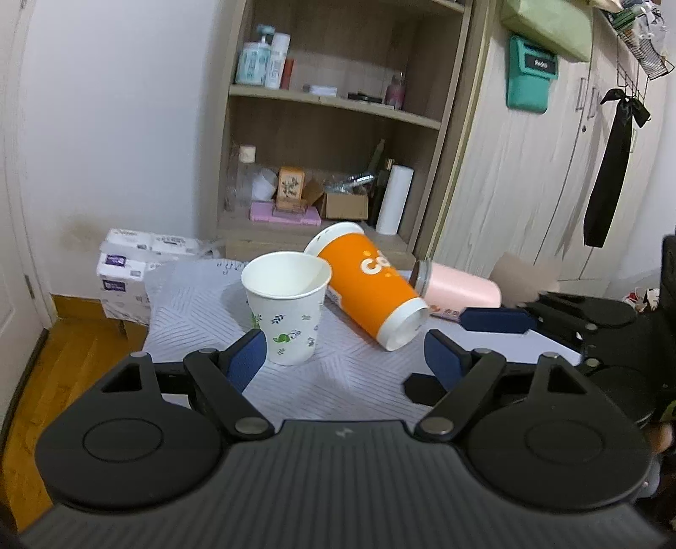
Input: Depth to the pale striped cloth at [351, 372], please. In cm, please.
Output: 27.6 cm
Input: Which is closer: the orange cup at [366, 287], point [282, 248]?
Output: the orange cup at [366, 287]
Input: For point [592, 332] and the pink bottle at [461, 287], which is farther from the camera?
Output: the pink bottle at [461, 287]
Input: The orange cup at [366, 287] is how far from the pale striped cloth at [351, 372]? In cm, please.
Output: 8.3 cm
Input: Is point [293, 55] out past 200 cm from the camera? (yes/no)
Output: no
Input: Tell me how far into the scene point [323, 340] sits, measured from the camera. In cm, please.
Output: 30.6 cm
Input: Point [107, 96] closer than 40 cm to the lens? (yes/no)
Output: no
